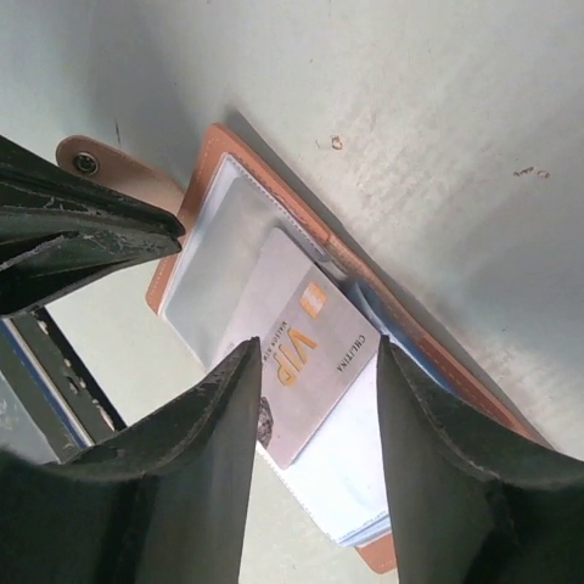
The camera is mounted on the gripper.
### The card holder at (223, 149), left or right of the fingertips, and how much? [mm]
33 mm to the left.

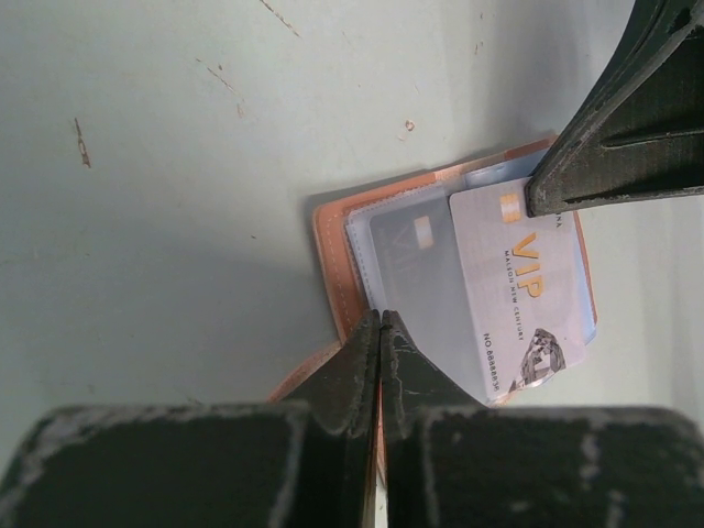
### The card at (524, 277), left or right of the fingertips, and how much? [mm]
60 mm to the right.

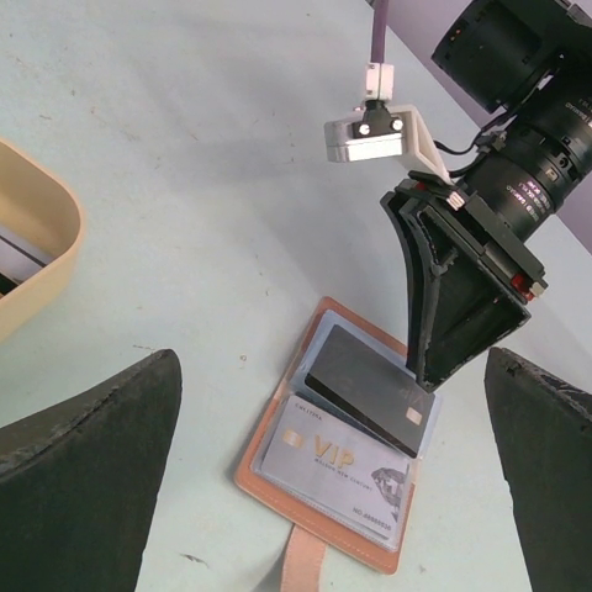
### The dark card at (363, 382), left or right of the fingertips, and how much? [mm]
18 mm to the right.

